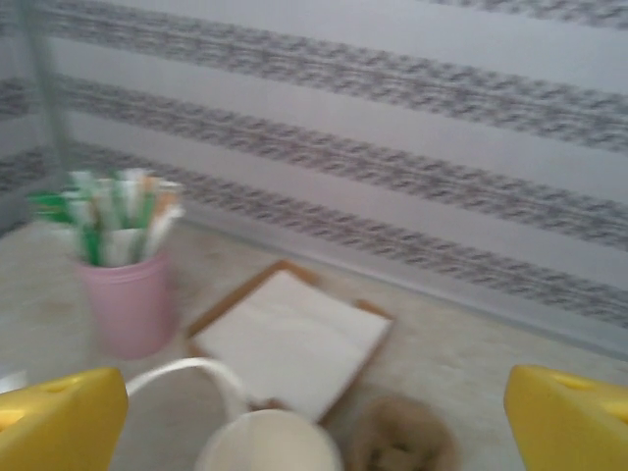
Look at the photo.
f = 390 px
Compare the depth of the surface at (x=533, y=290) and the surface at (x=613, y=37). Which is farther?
surface at (x=533, y=290)
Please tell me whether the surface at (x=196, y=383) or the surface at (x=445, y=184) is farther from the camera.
surface at (x=445, y=184)
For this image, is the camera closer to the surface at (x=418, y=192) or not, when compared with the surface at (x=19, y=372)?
No
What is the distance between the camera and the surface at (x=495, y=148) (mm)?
553
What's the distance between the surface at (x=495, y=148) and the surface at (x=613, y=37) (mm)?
174
